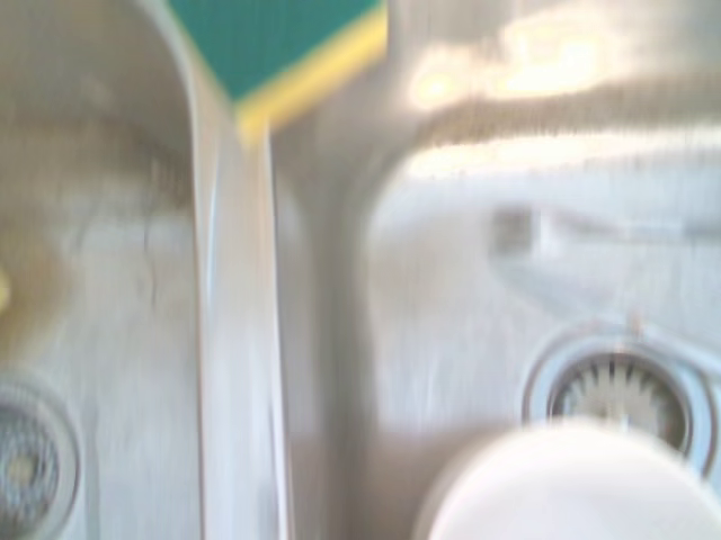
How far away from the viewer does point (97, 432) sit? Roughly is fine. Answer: Around 41 cm
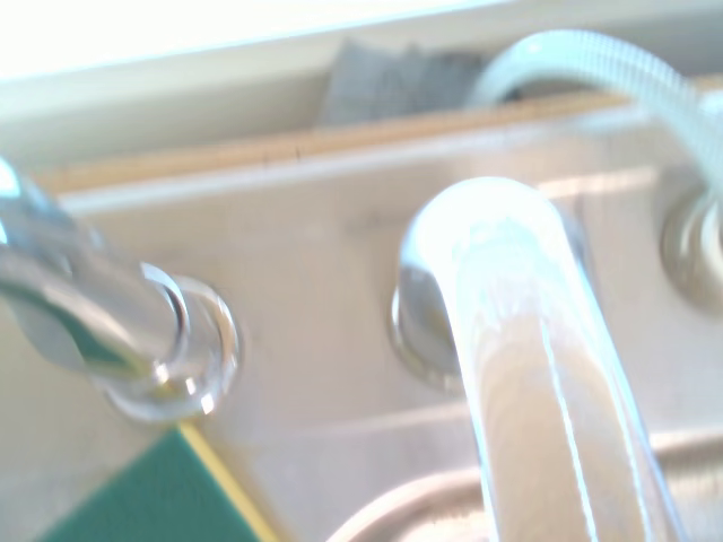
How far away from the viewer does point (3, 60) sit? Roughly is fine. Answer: Around 36 cm
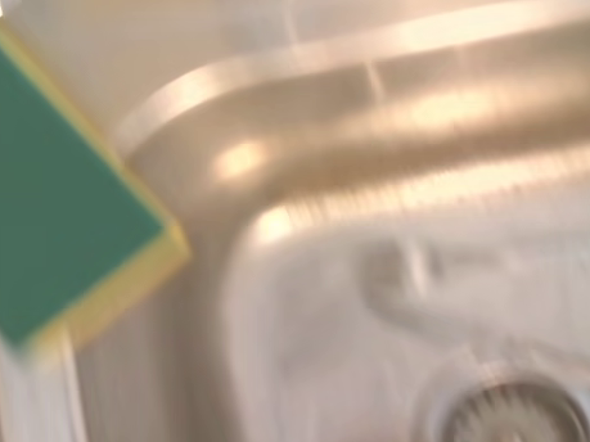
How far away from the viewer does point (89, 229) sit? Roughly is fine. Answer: Around 25 cm
